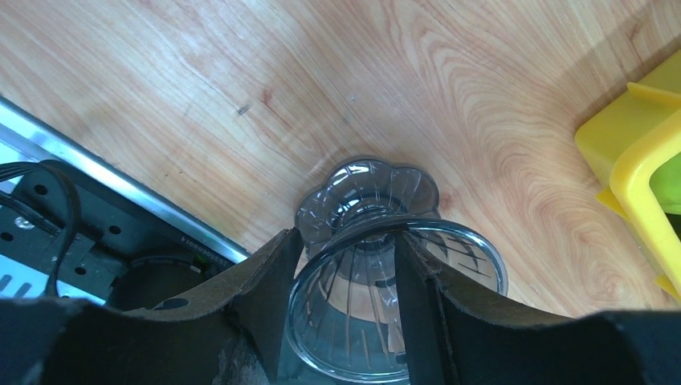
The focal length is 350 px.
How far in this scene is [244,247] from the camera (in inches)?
9.13

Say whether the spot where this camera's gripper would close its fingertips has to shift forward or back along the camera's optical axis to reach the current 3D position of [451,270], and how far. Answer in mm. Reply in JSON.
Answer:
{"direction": "back", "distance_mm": 51}

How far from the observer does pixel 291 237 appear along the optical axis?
0.442ft

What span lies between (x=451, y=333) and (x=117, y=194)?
0.674 feet

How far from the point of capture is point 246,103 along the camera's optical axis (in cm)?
18.5

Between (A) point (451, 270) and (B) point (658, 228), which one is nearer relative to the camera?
(A) point (451, 270)

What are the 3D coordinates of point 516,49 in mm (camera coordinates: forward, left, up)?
(188, -93, 80)

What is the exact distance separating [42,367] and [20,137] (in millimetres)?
210

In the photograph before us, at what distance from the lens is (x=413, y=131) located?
0.205 meters

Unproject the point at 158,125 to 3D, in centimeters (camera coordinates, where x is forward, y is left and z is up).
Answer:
(18.5, 10.1, 3.8)

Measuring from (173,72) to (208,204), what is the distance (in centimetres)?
7.8

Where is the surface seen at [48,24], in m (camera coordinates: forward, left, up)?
(0.156, 0.135, 0.078)

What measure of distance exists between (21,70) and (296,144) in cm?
13.5

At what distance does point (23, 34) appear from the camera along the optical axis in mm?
157

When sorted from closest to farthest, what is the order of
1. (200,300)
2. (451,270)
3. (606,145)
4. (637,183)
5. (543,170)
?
(200,300) → (451,270) → (637,183) → (606,145) → (543,170)

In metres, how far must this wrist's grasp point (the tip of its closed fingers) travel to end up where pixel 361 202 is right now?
0.060

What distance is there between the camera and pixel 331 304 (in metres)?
0.195

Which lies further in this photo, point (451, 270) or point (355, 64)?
point (355, 64)

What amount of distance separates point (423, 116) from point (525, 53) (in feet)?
0.212

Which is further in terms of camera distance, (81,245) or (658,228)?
(81,245)

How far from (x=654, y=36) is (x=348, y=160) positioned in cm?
18.7

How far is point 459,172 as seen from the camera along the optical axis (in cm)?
22.4

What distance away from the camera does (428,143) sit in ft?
0.689

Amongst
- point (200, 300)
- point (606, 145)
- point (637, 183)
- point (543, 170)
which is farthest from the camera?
point (543, 170)

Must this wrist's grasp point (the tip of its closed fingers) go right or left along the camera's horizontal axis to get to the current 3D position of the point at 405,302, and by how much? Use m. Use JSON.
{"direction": "right", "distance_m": 0.021}

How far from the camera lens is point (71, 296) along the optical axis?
22.4 cm

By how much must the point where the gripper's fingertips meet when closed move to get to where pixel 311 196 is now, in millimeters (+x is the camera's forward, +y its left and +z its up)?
(59, 19, 17)
